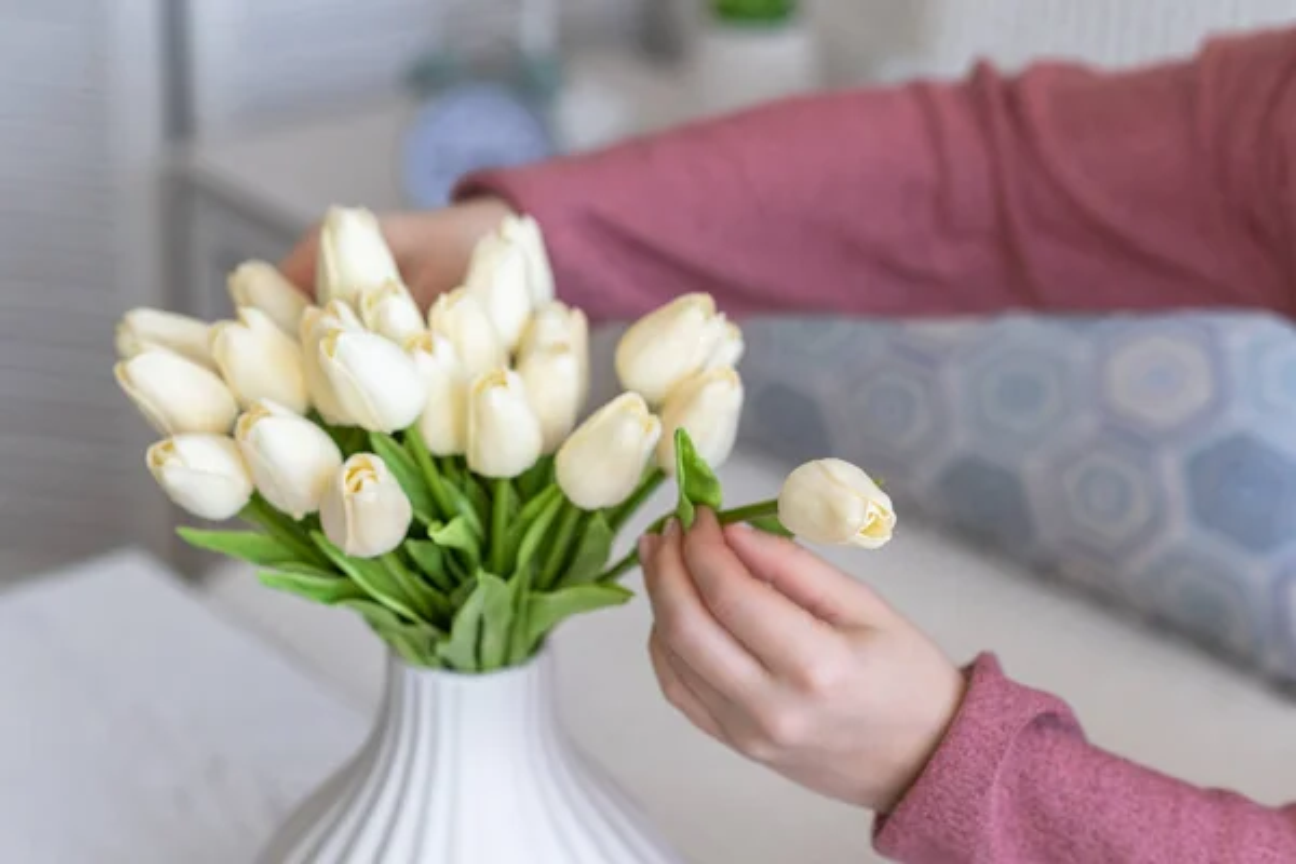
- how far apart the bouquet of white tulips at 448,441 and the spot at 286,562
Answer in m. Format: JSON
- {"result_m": 0.089}
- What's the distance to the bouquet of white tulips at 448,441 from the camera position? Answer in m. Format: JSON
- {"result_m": 1.150}
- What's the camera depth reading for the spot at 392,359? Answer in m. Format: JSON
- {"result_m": 1.104}
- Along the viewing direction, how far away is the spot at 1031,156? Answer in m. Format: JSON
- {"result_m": 1.635}
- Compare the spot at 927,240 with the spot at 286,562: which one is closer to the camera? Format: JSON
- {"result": "spot at 286,562"}
